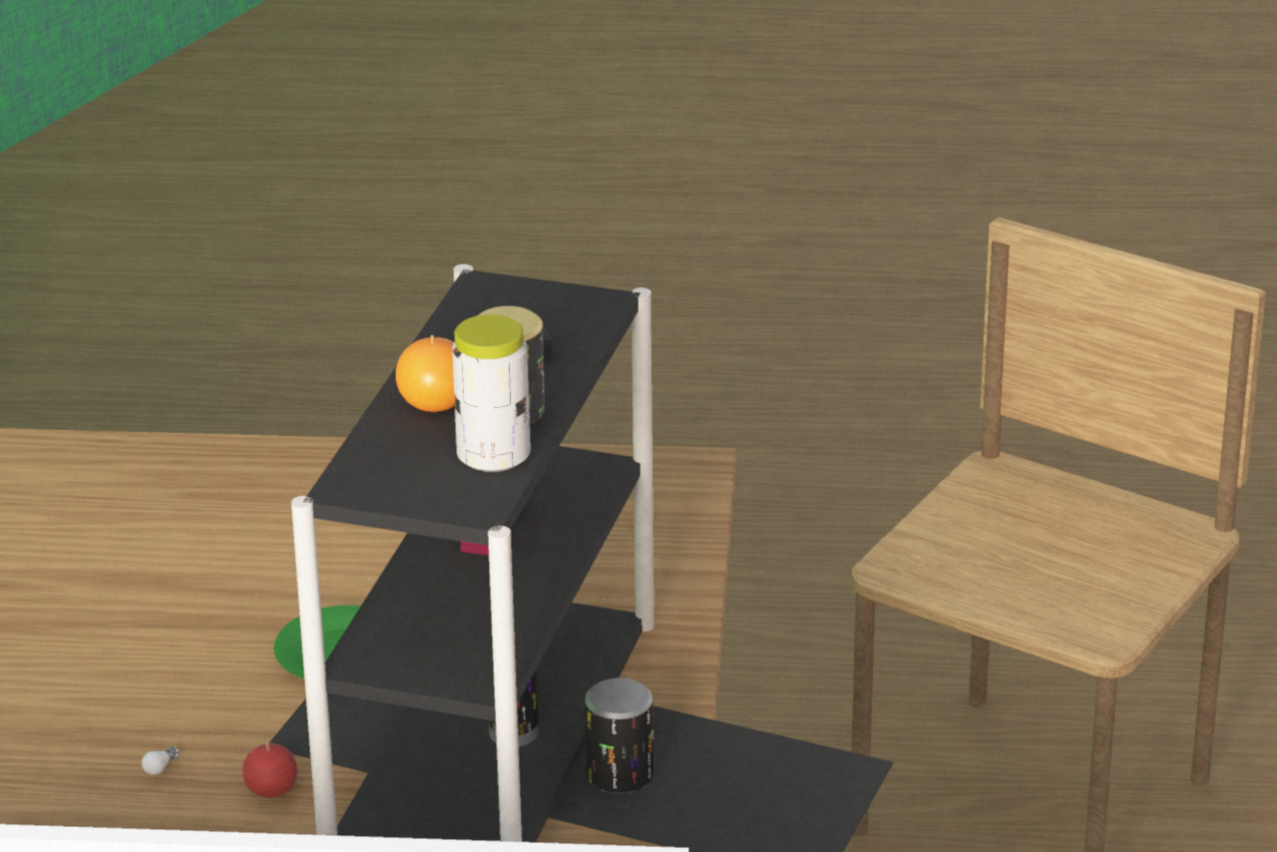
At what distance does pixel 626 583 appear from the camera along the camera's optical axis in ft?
13.40

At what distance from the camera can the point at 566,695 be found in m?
3.86

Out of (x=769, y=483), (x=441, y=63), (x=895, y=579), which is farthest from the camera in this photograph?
(x=441, y=63)

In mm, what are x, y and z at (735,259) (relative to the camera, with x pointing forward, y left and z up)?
(6559, -189, 322)

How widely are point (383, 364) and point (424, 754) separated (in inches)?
99.21

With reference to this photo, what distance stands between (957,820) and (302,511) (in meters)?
1.92

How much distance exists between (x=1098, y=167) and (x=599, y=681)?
3.26 m

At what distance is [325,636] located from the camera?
3.99 m

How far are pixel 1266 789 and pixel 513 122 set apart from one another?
2592mm

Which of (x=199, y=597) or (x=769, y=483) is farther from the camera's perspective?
(x=769, y=483)

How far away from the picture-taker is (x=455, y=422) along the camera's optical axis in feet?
11.61

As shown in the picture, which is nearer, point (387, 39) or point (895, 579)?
point (895, 579)

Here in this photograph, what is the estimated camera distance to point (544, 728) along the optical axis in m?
3.81

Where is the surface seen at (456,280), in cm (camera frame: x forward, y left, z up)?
(379.9, 20.4, 16.3)

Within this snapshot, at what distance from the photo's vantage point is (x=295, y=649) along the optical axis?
12.985 ft

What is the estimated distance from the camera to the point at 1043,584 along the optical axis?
15.682 ft

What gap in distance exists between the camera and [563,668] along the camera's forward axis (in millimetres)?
3905
